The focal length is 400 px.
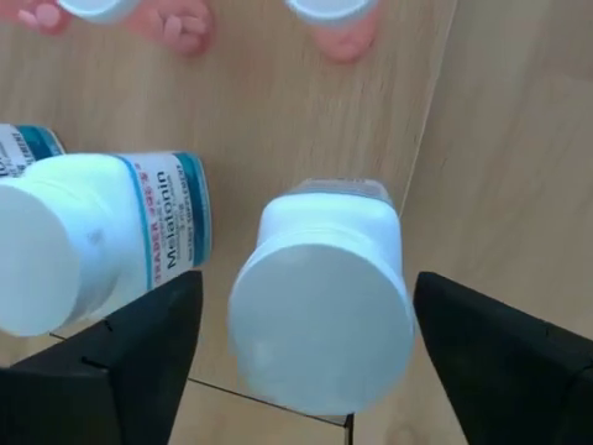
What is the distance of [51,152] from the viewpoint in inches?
6.57

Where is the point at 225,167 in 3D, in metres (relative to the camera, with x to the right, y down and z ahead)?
(-0.030, -0.023, 0.166)

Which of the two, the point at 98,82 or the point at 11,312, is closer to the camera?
the point at 11,312

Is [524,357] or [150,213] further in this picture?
[150,213]

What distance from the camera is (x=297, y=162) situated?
16.1 cm

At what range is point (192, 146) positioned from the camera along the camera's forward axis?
16.6cm

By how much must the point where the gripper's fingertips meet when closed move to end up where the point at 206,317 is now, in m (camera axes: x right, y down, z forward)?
(-0.044, 0.023, 0.070)

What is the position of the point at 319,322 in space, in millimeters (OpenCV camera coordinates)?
(5, 22, 89)

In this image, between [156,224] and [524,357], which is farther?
[156,224]

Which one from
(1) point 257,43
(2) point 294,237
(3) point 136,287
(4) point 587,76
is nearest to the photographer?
(2) point 294,237

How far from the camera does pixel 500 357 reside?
0.237 ft

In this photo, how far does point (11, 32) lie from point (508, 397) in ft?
0.732

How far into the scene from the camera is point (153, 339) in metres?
0.074

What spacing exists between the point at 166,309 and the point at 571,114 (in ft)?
0.627

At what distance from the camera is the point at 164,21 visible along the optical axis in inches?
6.15

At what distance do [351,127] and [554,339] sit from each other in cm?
10.4

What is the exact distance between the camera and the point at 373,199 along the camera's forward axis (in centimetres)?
11.0

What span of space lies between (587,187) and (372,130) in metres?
0.109

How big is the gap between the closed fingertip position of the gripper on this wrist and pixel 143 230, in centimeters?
5.2

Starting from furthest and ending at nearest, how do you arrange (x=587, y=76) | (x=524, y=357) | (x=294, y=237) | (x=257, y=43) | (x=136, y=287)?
(x=587, y=76)
(x=257, y=43)
(x=136, y=287)
(x=294, y=237)
(x=524, y=357)

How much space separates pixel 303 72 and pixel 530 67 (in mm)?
105

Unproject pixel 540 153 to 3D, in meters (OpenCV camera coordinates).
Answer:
(0.110, -0.031, 0.188)

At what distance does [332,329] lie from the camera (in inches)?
3.50

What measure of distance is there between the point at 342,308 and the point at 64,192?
0.254 ft

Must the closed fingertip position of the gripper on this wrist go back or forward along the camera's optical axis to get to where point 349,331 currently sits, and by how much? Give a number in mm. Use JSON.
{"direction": "back", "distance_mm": 21}

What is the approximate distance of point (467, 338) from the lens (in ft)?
0.268

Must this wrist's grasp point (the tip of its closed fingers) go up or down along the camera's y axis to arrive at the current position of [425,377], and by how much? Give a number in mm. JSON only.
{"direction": "down", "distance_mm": 64}
